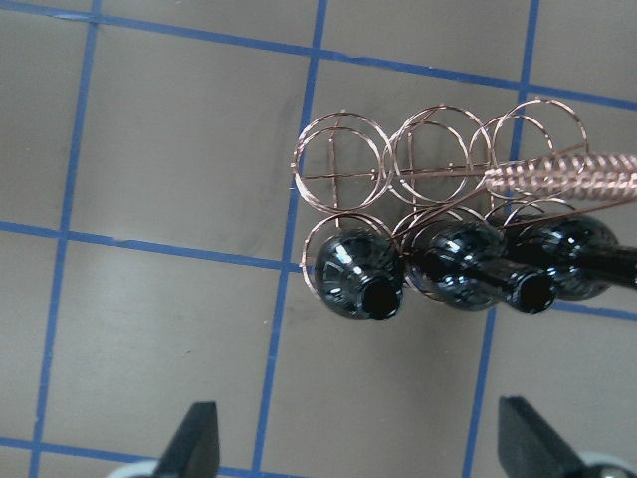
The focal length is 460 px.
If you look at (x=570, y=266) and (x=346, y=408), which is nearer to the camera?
(x=570, y=266)

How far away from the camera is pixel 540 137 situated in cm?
52.1

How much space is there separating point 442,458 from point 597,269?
12.40 inches

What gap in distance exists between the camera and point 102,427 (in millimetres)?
509

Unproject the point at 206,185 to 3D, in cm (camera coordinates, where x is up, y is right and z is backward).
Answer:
(5.5, -13.0, -50.7)

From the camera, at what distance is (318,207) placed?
500 millimetres

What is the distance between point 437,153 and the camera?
515mm

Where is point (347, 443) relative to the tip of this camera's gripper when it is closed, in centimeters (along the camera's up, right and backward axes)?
(-17.4, 1.6, -36.0)

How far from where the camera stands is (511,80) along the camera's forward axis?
51.6 centimetres

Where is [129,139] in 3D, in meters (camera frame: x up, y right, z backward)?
(0.105, -0.213, -0.502)

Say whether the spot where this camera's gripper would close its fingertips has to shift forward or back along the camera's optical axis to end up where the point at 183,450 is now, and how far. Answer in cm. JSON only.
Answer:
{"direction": "back", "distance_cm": 4.5}

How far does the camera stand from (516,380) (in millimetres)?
524

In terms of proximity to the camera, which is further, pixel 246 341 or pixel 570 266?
pixel 246 341

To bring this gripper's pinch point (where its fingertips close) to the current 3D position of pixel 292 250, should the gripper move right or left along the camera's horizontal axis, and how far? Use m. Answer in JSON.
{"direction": "left", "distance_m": 0.047}

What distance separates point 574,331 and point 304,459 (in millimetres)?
341

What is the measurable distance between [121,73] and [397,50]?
0.996ft

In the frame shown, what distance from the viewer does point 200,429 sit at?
12.6cm

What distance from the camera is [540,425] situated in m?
0.12

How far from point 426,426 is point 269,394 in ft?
0.60

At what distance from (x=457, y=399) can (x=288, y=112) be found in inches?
14.79

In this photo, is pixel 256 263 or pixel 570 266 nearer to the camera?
pixel 570 266

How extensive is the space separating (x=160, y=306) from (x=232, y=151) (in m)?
0.19

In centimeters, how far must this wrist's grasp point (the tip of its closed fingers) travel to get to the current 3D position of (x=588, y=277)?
25.2

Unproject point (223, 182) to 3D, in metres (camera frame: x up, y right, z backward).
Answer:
(0.059, -0.111, -0.507)

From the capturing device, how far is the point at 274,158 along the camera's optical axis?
0.51 meters
